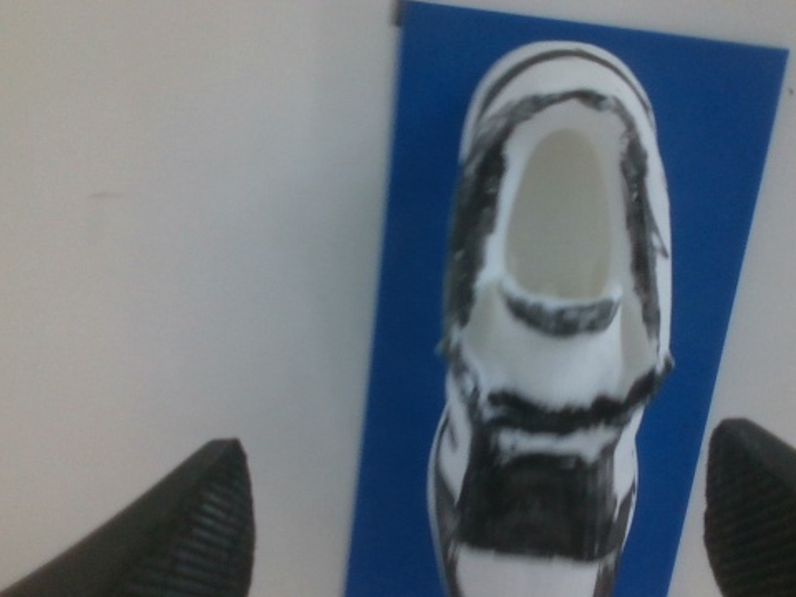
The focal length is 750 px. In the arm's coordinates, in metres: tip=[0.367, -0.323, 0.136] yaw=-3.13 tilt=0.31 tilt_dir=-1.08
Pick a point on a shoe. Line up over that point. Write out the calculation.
Shoe: at (551, 299)
Spot straight below the gripper: (508, 427)
Gap right in the picture ≈ 0.009 m
Gap up in the picture ≈ 0.026 m
Picture right, in the arm's axes = (cos(yaw), sin(yaw)) = (cos(-3.13), sin(-3.13)) = (-1.000, -0.012)
Picture up, in the arm's axes = (-sin(yaw), cos(yaw)) = (0.012, -1.000)
Move = gap right × picture right + gap up × picture up = 0.009 × (-1.000, -0.012) + 0.026 × (0.012, -1.000) = (-0.009, -0.026) m
New position = tip + move = (0.367, -0.323) + (-0.009, -0.026) = (0.358, -0.349) m
Distance to move = √((-0.009)² + (-0.026)²) = 0.028 m
Lined up before moving (within 0.02 m)? 0.028 ≥ 0.02, so no
